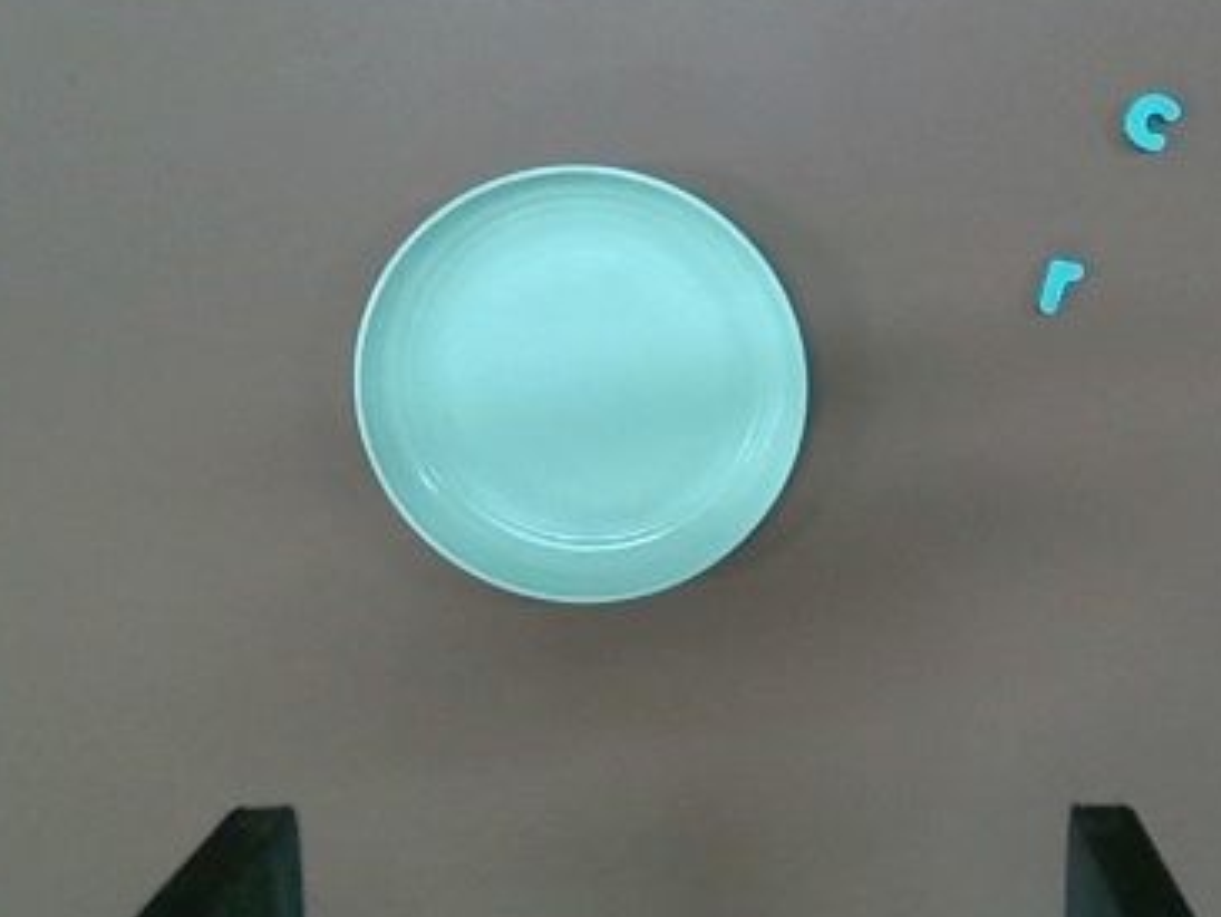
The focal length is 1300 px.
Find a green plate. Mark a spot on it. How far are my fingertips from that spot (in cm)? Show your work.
Where the fingertips would meet: pixel (688, 833), depth ≈ 16.4 cm
Green plate: pixel (577, 383), depth ≈ 58.8 cm
Forward = object depth − fingertip depth = 58.8 − 16.4 = 42.4 cm
Right of the fingertips ≈ -7.7 cm
Down from the fingertips ≈ -4.4 cm
Straight-line distance = √(forward² + right² + down²) = √(42.4² + (-7.7)² + (-4.4)²) = 43.3 cm
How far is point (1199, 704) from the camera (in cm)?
64.0
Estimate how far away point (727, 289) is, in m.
0.579
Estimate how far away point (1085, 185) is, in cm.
58.5
